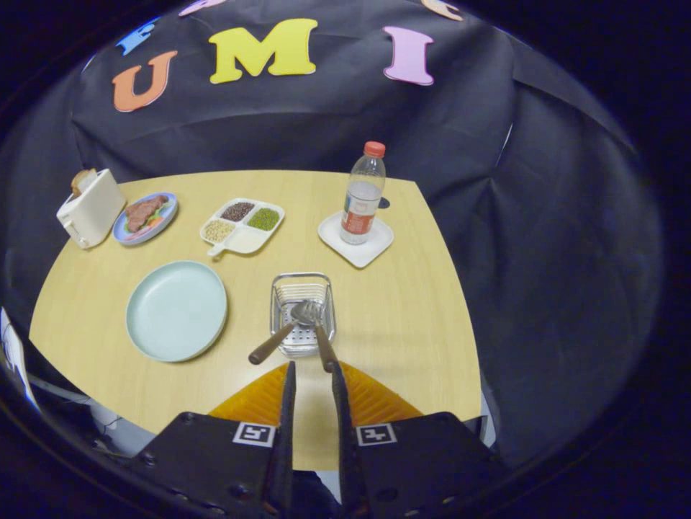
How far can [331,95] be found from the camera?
0.509 meters

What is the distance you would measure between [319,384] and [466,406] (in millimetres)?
240

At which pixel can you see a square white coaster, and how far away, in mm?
(360, 253), 444 mm

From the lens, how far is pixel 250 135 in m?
0.589

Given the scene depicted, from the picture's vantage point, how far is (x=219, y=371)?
260 millimetres

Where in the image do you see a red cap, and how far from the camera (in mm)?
(375, 149), 301 mm

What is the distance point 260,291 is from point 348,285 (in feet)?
0.493

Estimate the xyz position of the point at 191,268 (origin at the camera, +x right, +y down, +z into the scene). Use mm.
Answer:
(-276, 17, 352)

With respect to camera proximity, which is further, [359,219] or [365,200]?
[359,219]

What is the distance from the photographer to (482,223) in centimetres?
79.9

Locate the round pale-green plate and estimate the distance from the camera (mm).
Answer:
[176,310], 307 mm

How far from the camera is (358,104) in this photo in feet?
1.771

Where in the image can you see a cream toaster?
(91, 207)

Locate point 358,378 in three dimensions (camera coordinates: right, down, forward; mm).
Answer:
(9, 76, 113)

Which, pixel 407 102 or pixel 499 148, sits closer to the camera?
pixel 407 102

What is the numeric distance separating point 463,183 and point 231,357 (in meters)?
0.924

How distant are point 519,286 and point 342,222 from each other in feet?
2.211

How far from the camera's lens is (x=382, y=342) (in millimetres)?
329

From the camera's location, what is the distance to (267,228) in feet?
1.489

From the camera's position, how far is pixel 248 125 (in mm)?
556

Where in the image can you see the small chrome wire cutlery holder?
(302, 314)

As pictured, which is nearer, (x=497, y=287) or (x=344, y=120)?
(x=344, y=120)

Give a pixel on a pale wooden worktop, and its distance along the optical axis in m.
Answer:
(417, 324), 0.356 m
